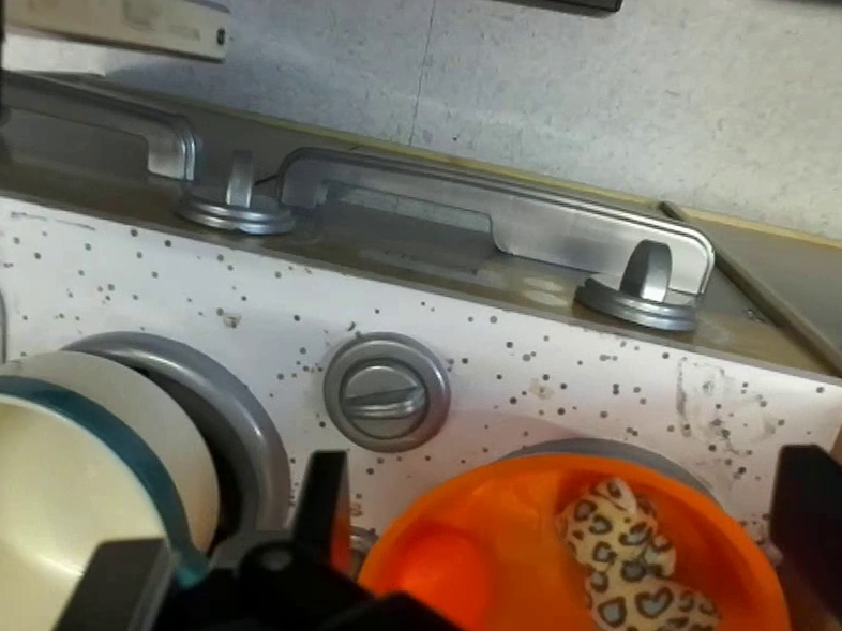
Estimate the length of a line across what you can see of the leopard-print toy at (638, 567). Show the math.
Real span ≈ 3.7 cm
Endpoints: (587, 598), (673, 546)
Apparent span = √((673 - 587)² + (598 - 546)²) = 100 px
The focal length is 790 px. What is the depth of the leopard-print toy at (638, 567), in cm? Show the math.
Distance from the camera = focal length × real span / apparent span = 790 × 3.7 / 100 = 29.2 cm
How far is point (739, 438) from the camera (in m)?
0.319
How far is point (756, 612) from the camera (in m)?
0.280
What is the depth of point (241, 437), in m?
0.342
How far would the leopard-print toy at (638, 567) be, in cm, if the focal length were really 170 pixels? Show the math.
Distance from the camera = focal length × real span / apparent span = 170 × 3.7 / 100 = 6.3 cm
